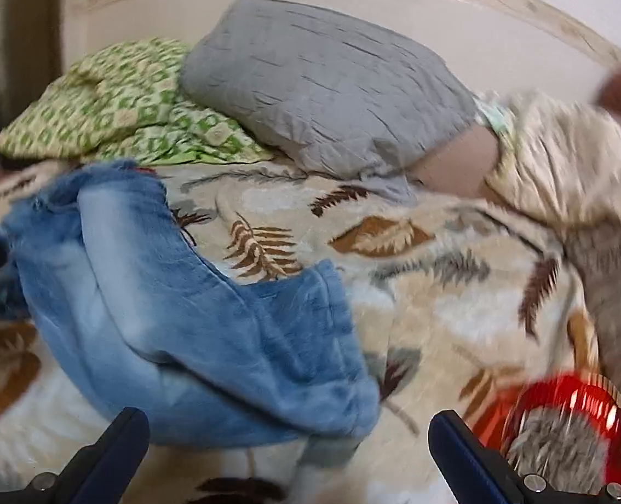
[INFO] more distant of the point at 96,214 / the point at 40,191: point at 40,191
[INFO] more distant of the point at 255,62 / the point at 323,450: point at 255,62
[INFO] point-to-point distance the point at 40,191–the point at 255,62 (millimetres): 445
